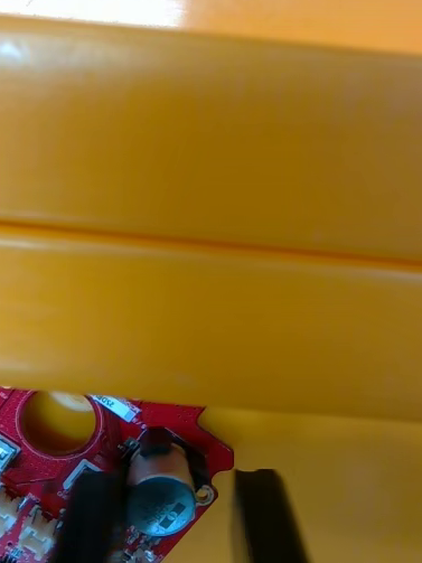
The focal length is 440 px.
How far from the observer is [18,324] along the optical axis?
0.123ft

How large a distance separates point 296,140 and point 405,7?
0.246 feet

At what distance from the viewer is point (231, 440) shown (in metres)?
0.118

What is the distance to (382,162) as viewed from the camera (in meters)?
0.035

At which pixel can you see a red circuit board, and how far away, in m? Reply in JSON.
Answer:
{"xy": [28, 489], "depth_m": 0.109}

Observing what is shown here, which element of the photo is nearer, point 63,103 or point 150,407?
point 63,103

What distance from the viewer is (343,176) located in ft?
0.116

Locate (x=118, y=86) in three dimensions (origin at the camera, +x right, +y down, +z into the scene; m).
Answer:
(-0.007, -0.015, 0.032)

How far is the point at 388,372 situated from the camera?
0.040 metres

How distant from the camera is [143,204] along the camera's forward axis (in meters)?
0.035

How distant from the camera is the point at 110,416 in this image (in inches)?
4.29

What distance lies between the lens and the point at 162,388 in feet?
0.131

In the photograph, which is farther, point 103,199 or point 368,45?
point 368,45

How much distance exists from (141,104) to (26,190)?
0.037ft

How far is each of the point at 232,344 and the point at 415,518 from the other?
0.122 meters

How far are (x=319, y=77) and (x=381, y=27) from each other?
0.070m

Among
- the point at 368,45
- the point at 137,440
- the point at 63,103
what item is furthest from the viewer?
the point at 137,440

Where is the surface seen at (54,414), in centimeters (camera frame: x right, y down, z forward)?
(-4.1, 3.5, 11.2)
